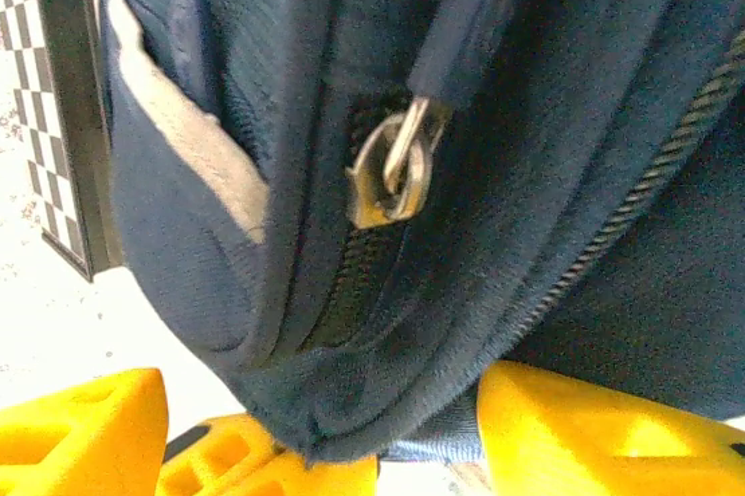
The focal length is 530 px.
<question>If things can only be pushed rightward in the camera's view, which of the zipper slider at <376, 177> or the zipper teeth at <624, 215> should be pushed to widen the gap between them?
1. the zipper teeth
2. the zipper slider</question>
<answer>1</answer>
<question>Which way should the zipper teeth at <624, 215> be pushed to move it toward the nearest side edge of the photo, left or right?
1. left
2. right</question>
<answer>2</answer>
